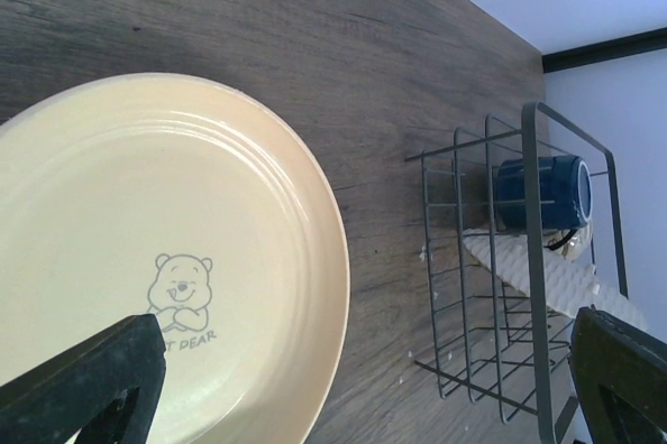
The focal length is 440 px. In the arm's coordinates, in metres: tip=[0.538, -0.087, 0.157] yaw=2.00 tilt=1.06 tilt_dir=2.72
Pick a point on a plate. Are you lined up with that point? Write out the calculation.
Plate: at (161, 196)
Where the gripper would land, going straight down: (94, 302)
Offset right in the picture ≈ 0.023 m
Offset up in the picture ≈ 0.046 m
Picture right, in the arm's axes = (cos(yaw), sin(yaw)) = (cos(2.00), sin(2.00)) = (-0.416, 0.909)
Picture up, in the arm's axes = (-sin(yaw), cos(yaw)) = (-0.909, -0.416)
Move = offset right × picture right + offset up × picture up = 0.023 × (-0.416, 0.909) + 0.046 × (-0.909, -0.416) = (-0.051, 0.002) m
New position = tip + move = (0.538, -0.087) + (-0.051, 0.002) = (0.487, -0.085) m
Distance to move = √((-0.051)² + 0.002²) = 0.051 m
Lined up (within 0.02 m)? 0.051 ≥ 0.02, so no
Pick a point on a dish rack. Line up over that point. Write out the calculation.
Dish rack: at (480, 338)
Where the gripper would land, going straight down: (94, 302)
Offset right in the picture ≈ 0.402 m
Offset up in the picture ≈ -0.071 m
Picture right, in the arm's axes = (cos(yaw), sin(yaw)) = (cos(2.00), sin(2.00)) = (-0.416, 0.909)
Picture up, in the arm's axes = (-sin(yaw), cos(yaw)) = (-0.909, -0.416)
Move = offset right × picture right + offset up × picture up = 0.402 × (-0.416, 0.909) + (-0.071) × (-0.909, -0.416) = (-0.103, 0.395) m
New position = tip + move = (0.538, -0.087) + (-0.103, 0.395) = (0.435, 0.308) m
Distance to move = √((-0.103)² + 0.395²) = 0.408 m
Already lined up (within 0.02 m)? 0.408 ≥ 0.02, so no
